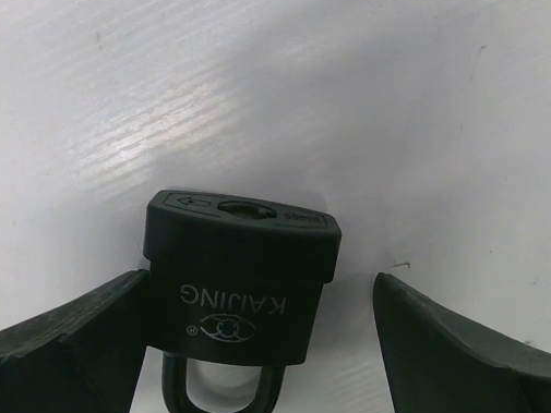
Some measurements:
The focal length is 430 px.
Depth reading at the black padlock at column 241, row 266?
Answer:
11.8 cm
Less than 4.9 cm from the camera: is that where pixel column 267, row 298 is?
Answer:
No
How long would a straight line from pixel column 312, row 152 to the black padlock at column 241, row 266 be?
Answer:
4.6 cm
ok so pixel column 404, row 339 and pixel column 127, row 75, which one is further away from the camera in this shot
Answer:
Pixel column 127, row 75
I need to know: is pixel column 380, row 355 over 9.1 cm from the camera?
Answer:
Yes
